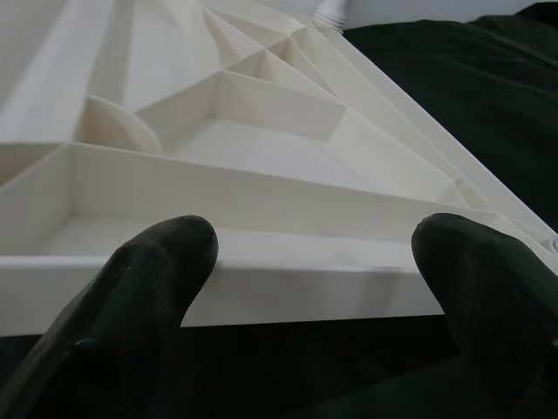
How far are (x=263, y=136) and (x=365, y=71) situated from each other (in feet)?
0.451

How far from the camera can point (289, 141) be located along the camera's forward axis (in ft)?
0.804

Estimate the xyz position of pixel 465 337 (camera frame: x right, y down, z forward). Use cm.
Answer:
(4.0, 2.8, 7.8)

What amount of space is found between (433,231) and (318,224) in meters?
0.082

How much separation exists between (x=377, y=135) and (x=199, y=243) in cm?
19.2

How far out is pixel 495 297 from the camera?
68mm

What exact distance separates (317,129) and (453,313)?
195 mm

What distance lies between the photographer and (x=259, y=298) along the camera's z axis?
115 mm

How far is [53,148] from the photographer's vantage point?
0.354 feet

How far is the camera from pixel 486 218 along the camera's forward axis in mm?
195

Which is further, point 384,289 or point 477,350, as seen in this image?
point 384,289

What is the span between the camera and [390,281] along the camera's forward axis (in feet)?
0.417

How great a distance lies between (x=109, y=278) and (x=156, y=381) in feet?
0.075

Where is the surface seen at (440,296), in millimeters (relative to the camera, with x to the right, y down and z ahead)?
(40, 22, 89)

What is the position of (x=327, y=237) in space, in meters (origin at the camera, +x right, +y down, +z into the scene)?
(0.022, 0.015, 0.174)

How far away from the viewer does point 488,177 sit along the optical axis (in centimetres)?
21.5

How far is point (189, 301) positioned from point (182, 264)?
0.012 m

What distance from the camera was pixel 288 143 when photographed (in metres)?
0.243

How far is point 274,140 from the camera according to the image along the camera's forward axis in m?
0.237

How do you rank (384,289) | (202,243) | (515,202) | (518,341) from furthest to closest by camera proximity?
(515,202) > (384,289) > (202,243) > (518,341)

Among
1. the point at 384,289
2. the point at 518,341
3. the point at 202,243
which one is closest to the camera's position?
the point at 518,341

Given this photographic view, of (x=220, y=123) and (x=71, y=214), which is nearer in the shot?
(x=71, y=214)

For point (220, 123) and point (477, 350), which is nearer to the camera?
point (477, 350)
